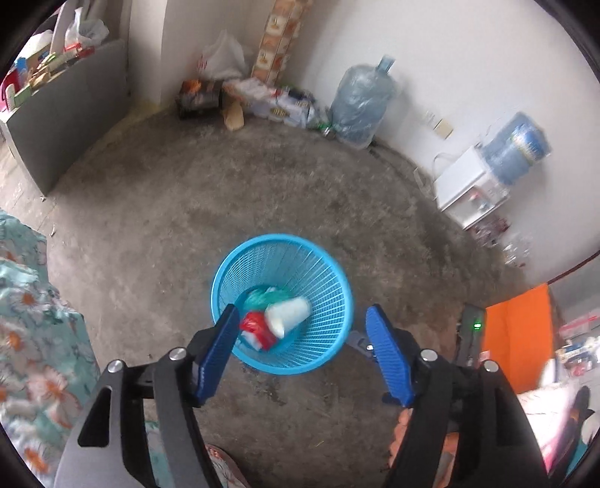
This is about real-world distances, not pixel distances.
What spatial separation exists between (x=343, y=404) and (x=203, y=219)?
28.01 inches

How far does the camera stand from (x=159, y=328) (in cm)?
51.5

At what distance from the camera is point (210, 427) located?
17.42 inches

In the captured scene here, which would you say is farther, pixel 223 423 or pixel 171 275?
pixel 171 275

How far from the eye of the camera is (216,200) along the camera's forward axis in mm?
731

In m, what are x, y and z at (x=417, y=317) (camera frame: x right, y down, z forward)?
(0.445, 0.248, 0.775)

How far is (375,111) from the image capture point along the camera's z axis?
35.66 inches

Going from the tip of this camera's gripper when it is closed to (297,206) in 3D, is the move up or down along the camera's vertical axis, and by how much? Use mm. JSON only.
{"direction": "up", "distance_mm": 198}

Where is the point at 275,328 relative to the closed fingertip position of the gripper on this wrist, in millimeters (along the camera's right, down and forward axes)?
(-60, 149, 404)

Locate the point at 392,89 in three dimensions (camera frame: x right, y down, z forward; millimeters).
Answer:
(421, -743, 804)

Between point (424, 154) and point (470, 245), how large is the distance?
0.618m

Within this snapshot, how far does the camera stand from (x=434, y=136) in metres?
1.031

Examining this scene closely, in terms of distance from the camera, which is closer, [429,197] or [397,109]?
[397,109]

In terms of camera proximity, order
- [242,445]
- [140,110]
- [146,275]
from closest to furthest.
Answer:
[242,445]
[146,275]
[140,110]

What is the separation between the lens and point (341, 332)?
43.6 cm

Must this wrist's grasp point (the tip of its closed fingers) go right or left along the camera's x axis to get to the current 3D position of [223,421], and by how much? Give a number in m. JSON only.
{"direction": "left", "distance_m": 0.201}

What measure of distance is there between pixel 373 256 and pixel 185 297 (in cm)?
65.0

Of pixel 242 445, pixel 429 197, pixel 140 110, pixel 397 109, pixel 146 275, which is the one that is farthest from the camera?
pixel 429 197

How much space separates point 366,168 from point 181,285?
37.41 inches

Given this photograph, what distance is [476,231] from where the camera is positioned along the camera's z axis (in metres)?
1.141

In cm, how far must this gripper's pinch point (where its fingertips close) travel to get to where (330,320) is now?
38.8

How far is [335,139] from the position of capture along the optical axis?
42.75 inches

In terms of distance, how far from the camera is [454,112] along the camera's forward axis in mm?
853

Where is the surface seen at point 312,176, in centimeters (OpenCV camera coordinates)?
(5.1, -31.2, 91.3)

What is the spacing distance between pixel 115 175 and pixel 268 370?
86.5 cm

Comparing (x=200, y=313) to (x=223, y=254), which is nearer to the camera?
(x=200, y=313)

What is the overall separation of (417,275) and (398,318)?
22.6 cm
